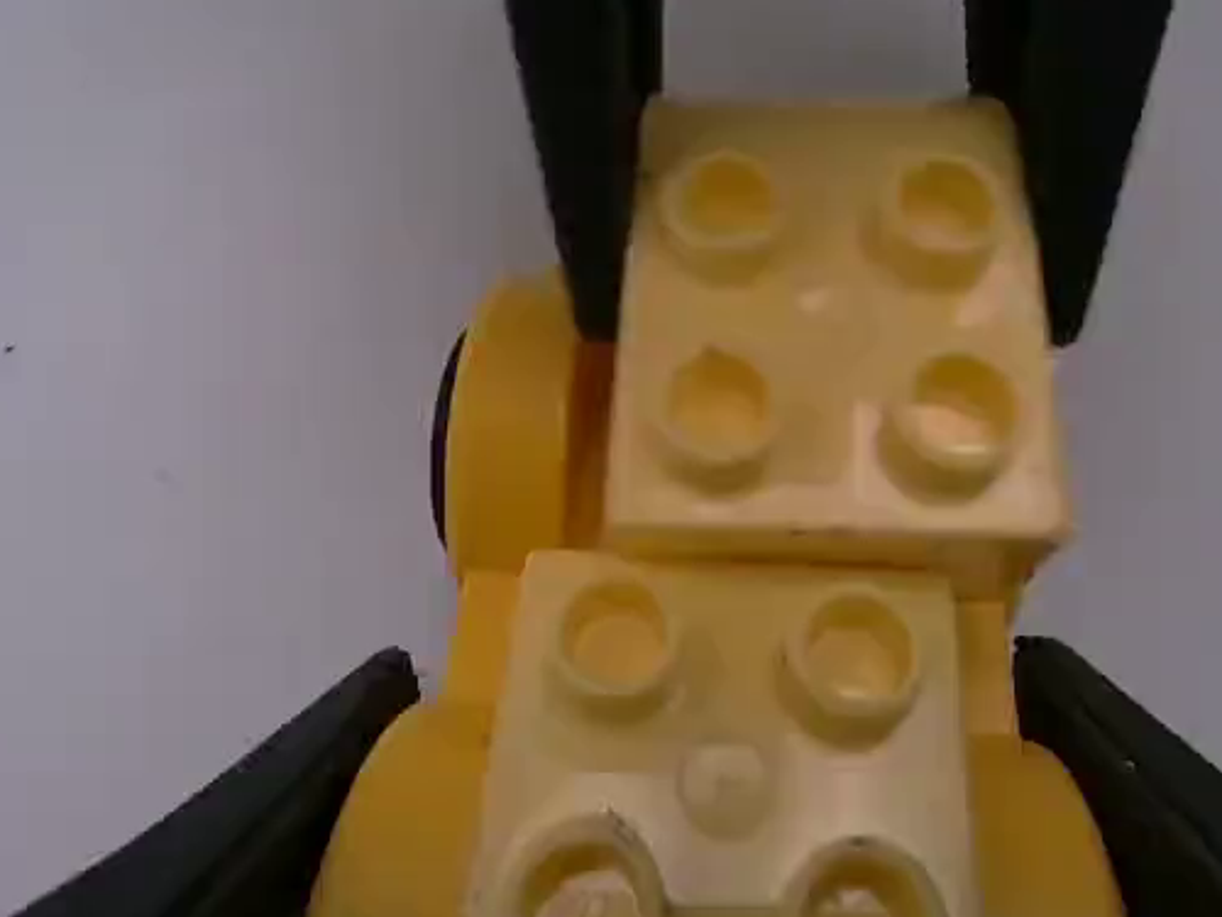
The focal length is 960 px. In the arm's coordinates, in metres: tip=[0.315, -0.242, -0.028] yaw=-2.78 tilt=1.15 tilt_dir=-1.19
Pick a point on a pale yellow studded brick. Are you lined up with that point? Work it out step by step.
Pale yellow studded brick: pixel (731, 698)
Going straight down, the gripper lands at: (717, 698)
Error right in the picture ≈ 0.002 m
Error up in the picture ≈ -0.011 m
Picture right, in the arm's axes = (cos(yaw), sin(yaw)) = (cos(-2.78), sin(-2.78)) = (-0.935, -0.354)
Picture up, in the arm's axes = (-sin(yaw), cos(yaw)) = (0.354, -0.935)
Move = error right × picture right + error up × picture up = 0.002 × (-0.935, -0.354) + (-0.011) × (0.354, -0.935) = (-0.006, 0.010) m
Target = tip + move = (0.315, -0.242) + (-0.006, 0.010) = (0.309, -0.232) m
Distance to move = √((-0.006)² + 0.010²) = 0.012 m
Lined up (within 0.02 m)? 0.012 < 0.02, so yes
